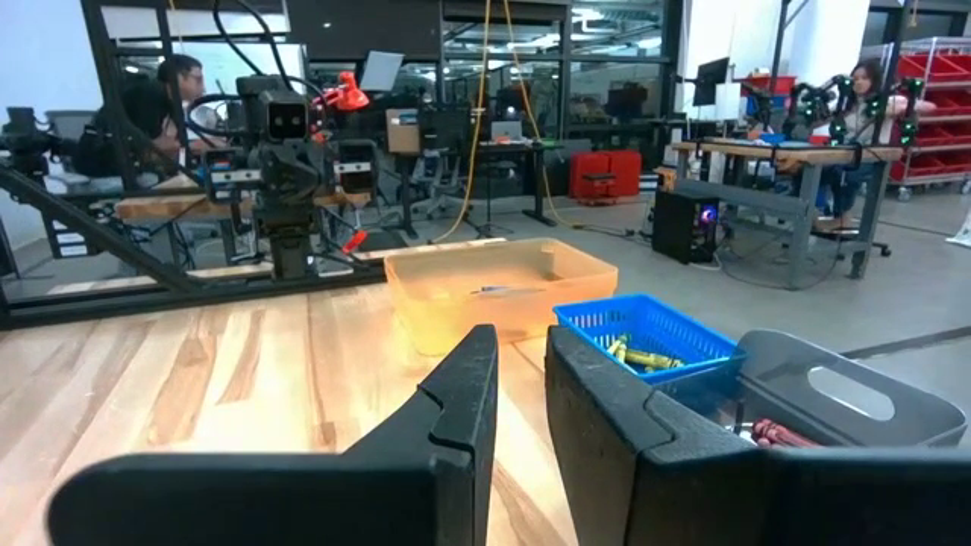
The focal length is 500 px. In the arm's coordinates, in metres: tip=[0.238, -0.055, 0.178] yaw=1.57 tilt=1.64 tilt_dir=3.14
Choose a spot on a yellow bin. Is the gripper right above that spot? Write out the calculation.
Yellow bin: pixel (452, 304)
Where the gripper would land: below the image
Offset right in the image ~ -0.043 m
Offset up in the image ~ 0.384 m
Image right, in the arm's axes = (cos(yaw), sin(yaw)) = (cos(1.57), sin(1.57)) = (0.001, 1.000)
Image up, in the arm's axes = (-sin(yaw), cos(yaw)) = (-1.000, 0.001)
Move = offset right * image right + offset up * image up = -0.043 * (0.001, 1.000) + 0.384 * (-1.000, 0.001) = (-0.384, -0.043) m
Goal = tip + move = (0.238, -0.055) + (-0.384, -0.043) = (-0.146, -0.098) m
Distance to move = sqrt((-0.384)**2 + (-0.043)**2) = 0.386 m
Lined up (within 0.02 m)? 0.386 >= 0.02, so no
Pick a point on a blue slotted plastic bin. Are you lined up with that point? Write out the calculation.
Blue slotted plastic bin: pixel (662, 331)
Where the gripper would land: below the image
Offset right in the image ~ 0.169 m
Offset up in the image ~ 0.361 m
Image right, in the arm's axes = (cos(yaw), sin(yaw)) = (cos(1.57), sin(1.57)) = (0.001, 1.000)
Image up, in the arm's axes = (-sin(yaw), cos(yaw)) = (-1.000, 0.001)
Move = offset right * image right + offset up * image up = 0.169 * (0.001, 1.000) + 0.361 * (-1.000, 0.001) = (-0.361, 0.169) m
Goal = tip + move = (0.238, -0.055) + (-0.361, 0.169) = (-0.123, 0.114) m
Distance to move = sqrt((-0.361)**2 + 0.169**2) = 0.399 m
Lined up (within 0.02 m)? 0.399 >= 0.02, so no
